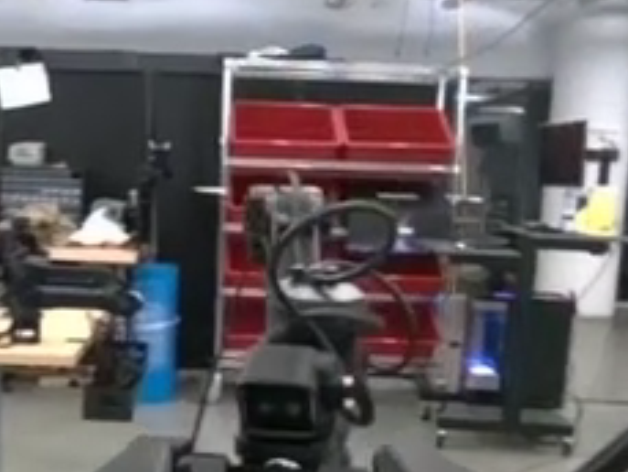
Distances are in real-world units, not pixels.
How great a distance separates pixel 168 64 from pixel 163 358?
63.02 inches

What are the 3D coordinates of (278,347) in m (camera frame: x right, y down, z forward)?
(-0.023, 0.069, 0.549)

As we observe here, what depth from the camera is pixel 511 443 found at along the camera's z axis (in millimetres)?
4228

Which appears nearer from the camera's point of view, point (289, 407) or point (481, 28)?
point (289, 407)

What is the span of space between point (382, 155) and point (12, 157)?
1.923 metres

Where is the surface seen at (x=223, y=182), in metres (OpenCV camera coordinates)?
(-0.490, -0.275, 4.719)

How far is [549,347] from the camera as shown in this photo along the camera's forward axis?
4259 mm

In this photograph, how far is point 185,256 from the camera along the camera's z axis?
4.746 meters

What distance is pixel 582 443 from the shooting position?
13.971 feet

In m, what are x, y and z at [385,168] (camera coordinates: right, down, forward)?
(0.339, -0.326, 4.607)

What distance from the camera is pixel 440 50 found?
5.563m

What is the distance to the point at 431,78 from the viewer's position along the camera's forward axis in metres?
5.094

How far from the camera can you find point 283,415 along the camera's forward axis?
1.706 ft

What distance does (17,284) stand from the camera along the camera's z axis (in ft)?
6.828

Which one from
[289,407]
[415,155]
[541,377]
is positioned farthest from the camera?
[415,155]

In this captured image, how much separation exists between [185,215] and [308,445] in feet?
14.096

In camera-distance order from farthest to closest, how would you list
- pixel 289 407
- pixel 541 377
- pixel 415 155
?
pixel 415 155 → pixel 541 377 → pixel 289 407

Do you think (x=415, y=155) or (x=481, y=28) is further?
(x=481, y=28)

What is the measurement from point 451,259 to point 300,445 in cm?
387.7

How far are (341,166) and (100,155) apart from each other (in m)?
1.279

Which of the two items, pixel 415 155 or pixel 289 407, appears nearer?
pixel 289 407

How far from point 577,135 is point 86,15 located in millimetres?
2787

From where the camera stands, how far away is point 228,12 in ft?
17.421
